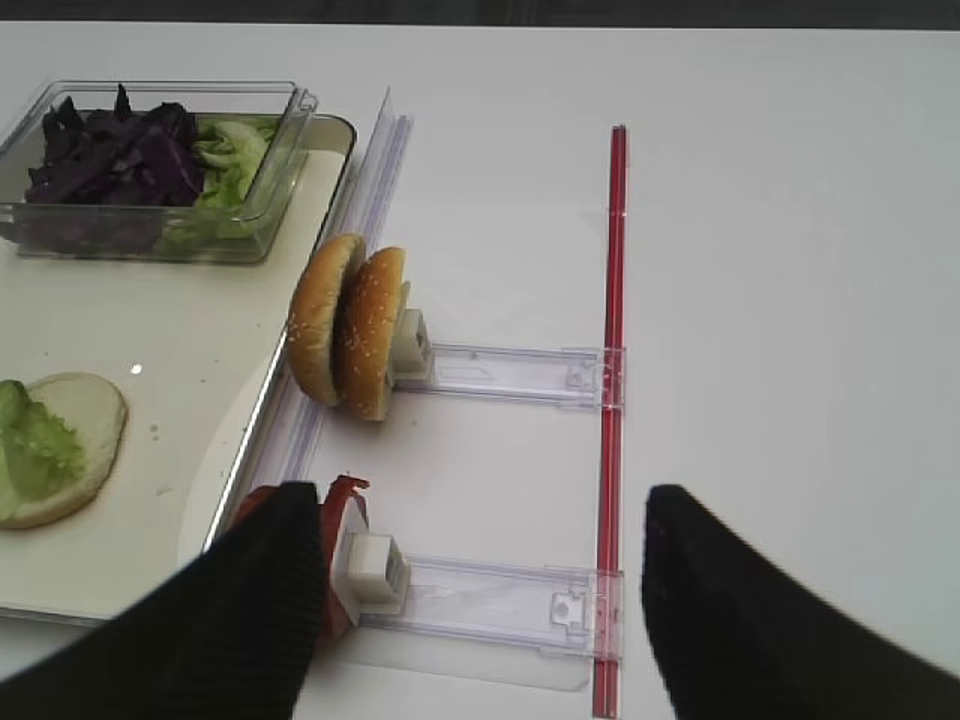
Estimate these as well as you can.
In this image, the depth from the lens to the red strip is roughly 12.3 in.
